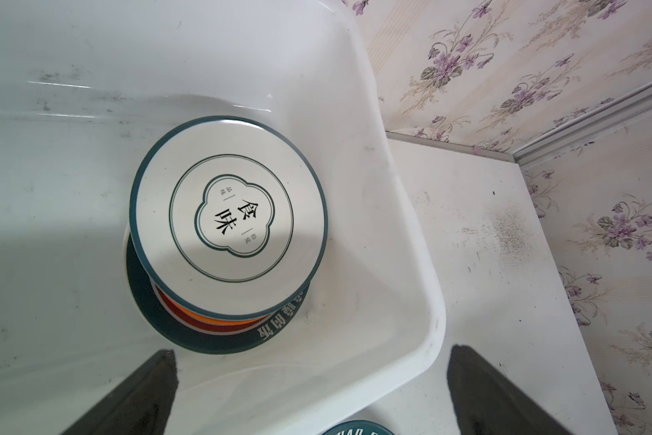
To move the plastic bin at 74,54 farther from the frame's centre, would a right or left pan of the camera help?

right

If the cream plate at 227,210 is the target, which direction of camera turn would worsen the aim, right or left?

right

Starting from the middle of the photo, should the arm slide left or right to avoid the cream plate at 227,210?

right

